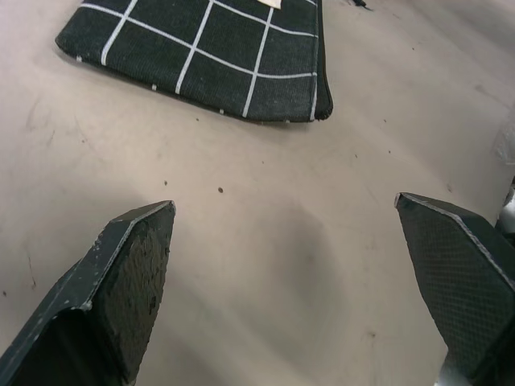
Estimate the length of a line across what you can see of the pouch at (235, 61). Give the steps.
Real size ≈ 12.0 cm
Opposite edges: (81, 61), (325, 61)
Apparent size = 325 − 81 = 244 px
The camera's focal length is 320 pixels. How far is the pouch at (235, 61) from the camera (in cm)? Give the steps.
Distance = focal length × real size / apparent size = 320 × 12.0 / 244 = 15.7 cm
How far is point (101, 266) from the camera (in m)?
0.061
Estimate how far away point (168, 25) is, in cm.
14.8
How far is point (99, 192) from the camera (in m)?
0.114
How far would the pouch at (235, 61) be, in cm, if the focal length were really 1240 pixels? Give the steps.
Distance = focal length × real size / apparent size = 1240 × 12.0 / 244 = 61.0 cm
